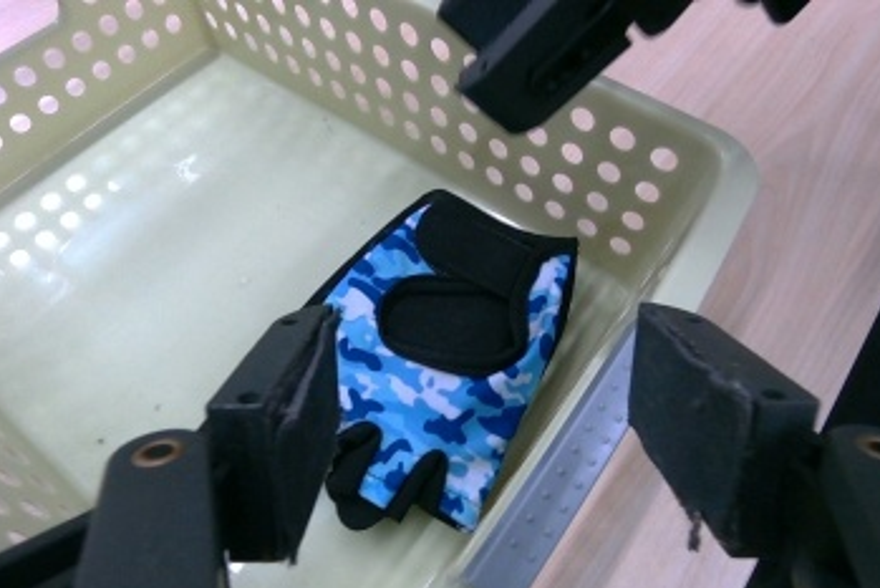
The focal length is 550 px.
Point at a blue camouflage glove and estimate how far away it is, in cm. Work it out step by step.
Pixel: (450, 296)
Opposite edges: (359, 527), (475, 210)
Span in pixels = sqrt((475 - 359)^2 + (527 - 210)^2) = 338 px
Real span ≈ 12.1 cm
Distance from the camera = focal length * real span / span in pixels = 550 * 12.1 / 338 = 19.7 cm
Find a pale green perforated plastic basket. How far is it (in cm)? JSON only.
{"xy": [170, 157], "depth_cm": 26.8}
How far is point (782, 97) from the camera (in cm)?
28.2
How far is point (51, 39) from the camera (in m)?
0.241
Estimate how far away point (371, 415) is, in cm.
18.6
